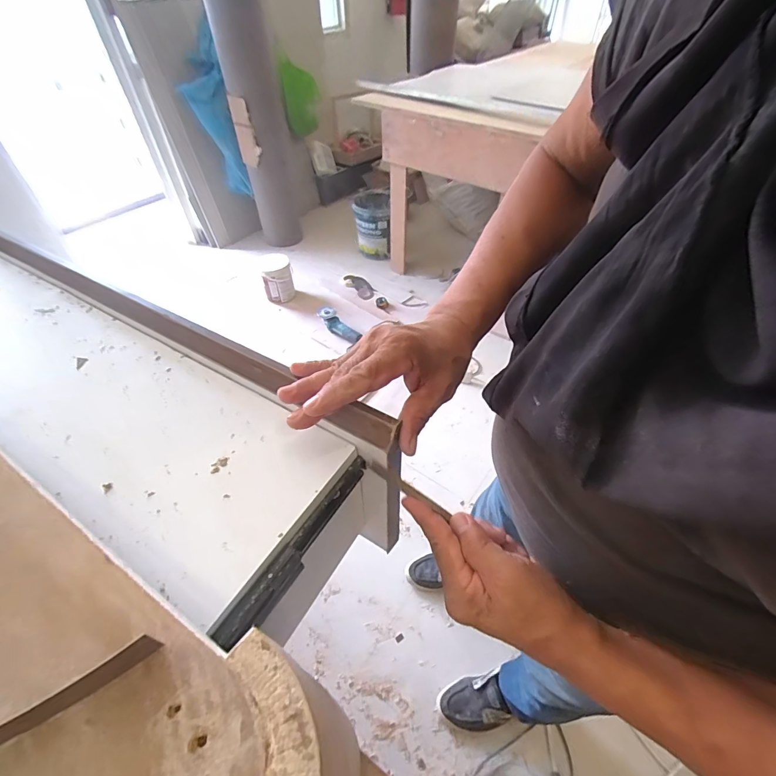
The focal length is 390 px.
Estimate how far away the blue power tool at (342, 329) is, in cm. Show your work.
Edges: (319, 309), (356, 343)
Real size across the line of sight ≈ 24.9 cm
Size in pixels = √((356 − 319)² + (343 − 309)²) = 50 px
Distance = focal length × real size ÷ size in pixels = 390 × 24.9 ÷ 50 = 194.2 cm
